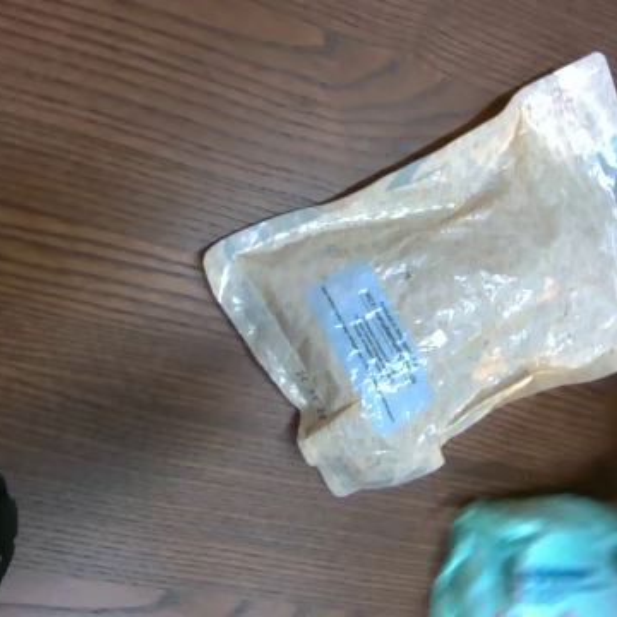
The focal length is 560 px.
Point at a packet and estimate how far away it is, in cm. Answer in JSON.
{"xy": [444, 293], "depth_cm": 26.2}
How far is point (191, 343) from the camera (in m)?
0.266
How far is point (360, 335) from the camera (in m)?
0.254
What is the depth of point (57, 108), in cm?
24.7
